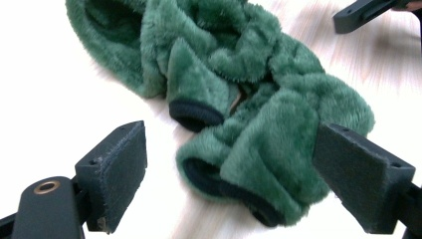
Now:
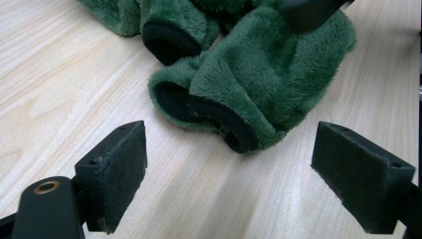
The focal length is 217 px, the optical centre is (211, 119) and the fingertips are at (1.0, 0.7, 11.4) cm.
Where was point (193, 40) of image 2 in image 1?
[218, 113]
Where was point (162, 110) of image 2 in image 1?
[191, 182]
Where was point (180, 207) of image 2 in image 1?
out of view
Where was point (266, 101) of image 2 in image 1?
[293, 184]
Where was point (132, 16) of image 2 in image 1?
[156, 84]
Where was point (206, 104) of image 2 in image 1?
[238, 190]
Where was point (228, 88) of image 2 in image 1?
[259, 176]
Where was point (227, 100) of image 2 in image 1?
[258, 188]
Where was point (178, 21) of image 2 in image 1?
[205, 98]
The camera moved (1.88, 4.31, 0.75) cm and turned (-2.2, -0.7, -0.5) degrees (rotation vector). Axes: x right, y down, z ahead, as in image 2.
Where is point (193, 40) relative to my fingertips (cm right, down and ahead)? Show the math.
In image 1: (218, 113)
Lens distortion: small
Corrected for the turn = (218, 113) rotated by (2.2, 0.7, 0.5) degrees = (221, 105)
Parallax in y = 105 - 40 = 65 px
Pixels from centre = 105 - 119 = -14 px
Depth = (focal length * move down - pixels from centre * move ahead) / parallax = (217 * 4.31 - (-14) * 0.75) / 65 = (935.27 - (-10.5)) / 65 = 945.77 / 65 = 14.6 cm
Right of the camera = (x - centre x) * depth / focal length = (193 - 211) * 14.6 / 217 = -1.2 cm
Down from the camera = (y - centre y) * depth / focal length = (40 - 119) * 14.6 / 217 = -5.3 cm
From the fingertips = (right, down, depth) - fingertips = (-1.2, -5.3, 14.6) - (1.0, 0.7, 11.4) = (-2.2, -6.0, 3.2) cm
Is that point where the fingertips would close? no
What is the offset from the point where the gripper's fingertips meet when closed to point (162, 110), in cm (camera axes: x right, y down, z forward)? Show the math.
In image 1: (191, 182)
Lens distortion: small
Corrected for the turn = (191, 182) rotated by (2.2, 0.7, 0.5) degrees = (193, 173)
Parallax in y = 173 - 110 = 63 px
Pixels from centre = 173 - 119 = 54 px
Depth = (focal length * move down - pixels from centre * move ahead) / parallax = (217 * 4.31 - 54 * 0.75) / 63 = (935.27 - 40.5) / 63 = 894.77 / 63 = 14.2 cm
Right of the camera = (x - centre x) * depth / focal length = (162 - 211) * 14.2 / 217 = -3.2 cm
Down from the camera = (y - centre y) * depth / focal length = (110 - 119) * 14.2 / 217 = -0.6 cm
From the fingertips = (right, down, depth) - fingertips = (-3.2, -0.6, 14.2) - (1.0, 0.7, 11.4) = (-4.2, -1.3, 2.8) cm
Is that point where the fingertips would close? no
